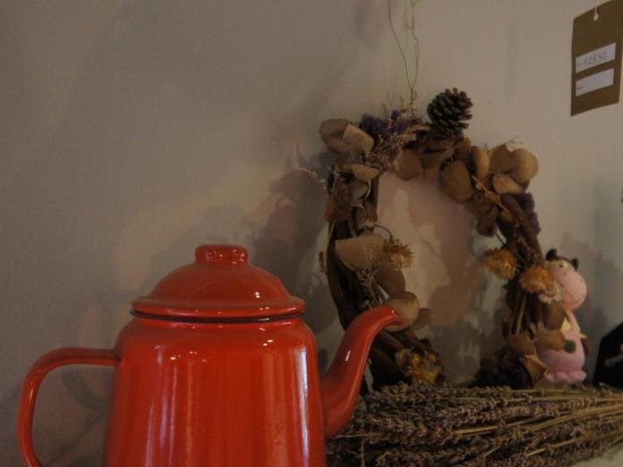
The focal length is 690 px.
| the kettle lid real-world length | 4 in. |
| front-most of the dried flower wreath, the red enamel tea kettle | The red enamel tea kettle. |
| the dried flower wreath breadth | 8 in. |
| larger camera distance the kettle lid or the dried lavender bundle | The dried lavender bundle. |
